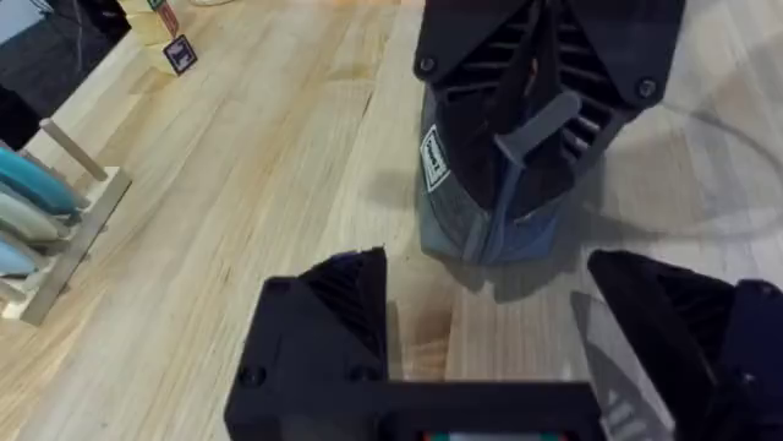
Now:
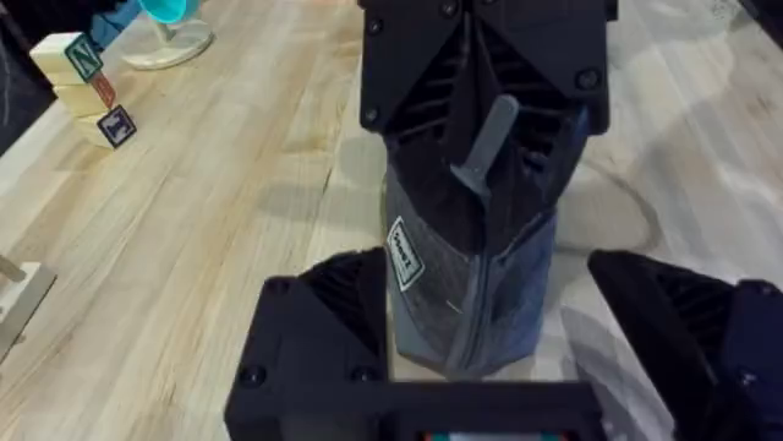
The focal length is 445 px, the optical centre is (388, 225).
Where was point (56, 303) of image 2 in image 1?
[132, 201]
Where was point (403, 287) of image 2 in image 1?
[430, 188]
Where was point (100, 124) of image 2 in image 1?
[166, 51]
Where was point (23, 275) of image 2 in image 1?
[105, 176]
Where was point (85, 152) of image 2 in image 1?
[152, 79]
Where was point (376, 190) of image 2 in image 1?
[413, 111]
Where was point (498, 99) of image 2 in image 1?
moved
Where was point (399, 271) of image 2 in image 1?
[428, 174]
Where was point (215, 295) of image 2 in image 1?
[264, 199]
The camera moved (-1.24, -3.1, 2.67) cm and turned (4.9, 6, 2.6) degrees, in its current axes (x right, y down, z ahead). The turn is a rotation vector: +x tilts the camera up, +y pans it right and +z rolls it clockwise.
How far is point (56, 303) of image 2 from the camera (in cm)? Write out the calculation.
Match in image 1: (132, 201)
Lens distortion: small
Without the rotation = (132, 201) rotated by (-4.9, -6, -2.6) degrees = (66, 252)
Disparity in y = 252 - 303 = -51 px
Pixels from centre = 252 - 225 = 27 px
Depth = (focal length * move down - pixels from centre * move ahead) / disparity = (445 * (-3.1) - 27 * 2.67) / (-51) = (-1379.5 - 72.09) / (-51) = -1451.59 / (-51) = 28.5 cm
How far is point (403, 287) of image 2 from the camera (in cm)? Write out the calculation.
Match in image 1: (430, 188)
Lens distortion: small
Without the rotation = (430, 188) rotated by (-4.9, -6, -2.6) degrees = (382, 225)
Disparity in y = 225 - 287 = -62 px
Pixels from centre = 225 - 225 = 0 px
Depth = (focal length * move down - pixels from centre * move ahead) / disparity = (445 * (-3.1) - 0 * 2.67) / (-62) = (-1379.5 - 0) / (-62) = -1379.5 / (-62) = 22.2 cm
